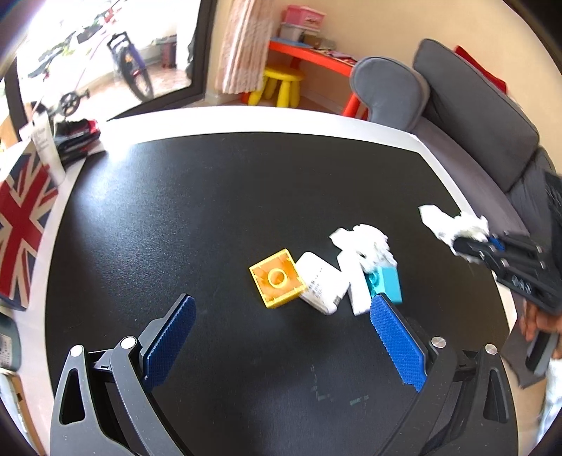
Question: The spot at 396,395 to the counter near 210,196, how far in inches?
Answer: 10.5

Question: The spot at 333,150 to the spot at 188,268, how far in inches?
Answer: 10.3

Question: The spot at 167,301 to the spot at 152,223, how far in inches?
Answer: 3.1

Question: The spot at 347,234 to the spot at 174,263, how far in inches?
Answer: 5.8

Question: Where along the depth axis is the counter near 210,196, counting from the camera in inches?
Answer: 8.2

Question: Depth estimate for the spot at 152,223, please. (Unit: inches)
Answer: 7.0

